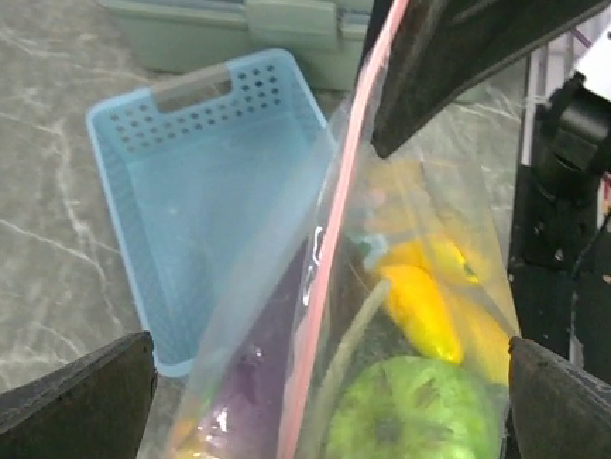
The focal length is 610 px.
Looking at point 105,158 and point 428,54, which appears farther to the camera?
point 105,158

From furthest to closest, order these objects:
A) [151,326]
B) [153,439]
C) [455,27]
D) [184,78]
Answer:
[184,78]
[153,439]
[151,326]
[455,27]

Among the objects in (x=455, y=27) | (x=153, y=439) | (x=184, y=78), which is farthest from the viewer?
(x=184, y=78)

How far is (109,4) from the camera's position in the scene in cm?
64.7

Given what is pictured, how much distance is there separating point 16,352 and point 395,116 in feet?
1.758

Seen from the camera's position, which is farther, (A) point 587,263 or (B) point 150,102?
(B) point 150,102

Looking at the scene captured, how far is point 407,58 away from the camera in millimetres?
149

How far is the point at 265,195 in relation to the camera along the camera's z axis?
0.643 metres

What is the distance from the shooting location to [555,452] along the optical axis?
107mm

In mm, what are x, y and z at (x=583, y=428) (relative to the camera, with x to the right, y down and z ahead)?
(46, 33, 94)

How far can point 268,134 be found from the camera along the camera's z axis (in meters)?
0.683

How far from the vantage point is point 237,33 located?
2.134ft

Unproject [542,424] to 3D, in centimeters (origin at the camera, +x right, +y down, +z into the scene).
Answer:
(4.7, 3.9, 11.5)

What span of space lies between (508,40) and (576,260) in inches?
18.19

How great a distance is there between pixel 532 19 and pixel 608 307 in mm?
463

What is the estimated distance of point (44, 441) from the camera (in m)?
0.098

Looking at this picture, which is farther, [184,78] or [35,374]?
[184,78]

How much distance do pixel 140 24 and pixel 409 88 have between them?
1.929ft

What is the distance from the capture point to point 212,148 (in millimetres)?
678

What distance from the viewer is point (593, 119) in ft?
1.600

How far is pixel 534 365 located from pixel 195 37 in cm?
62.0

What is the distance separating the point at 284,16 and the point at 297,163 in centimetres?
14.6

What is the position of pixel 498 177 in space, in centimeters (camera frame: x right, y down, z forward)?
(20.5, -5.5, 63.3)
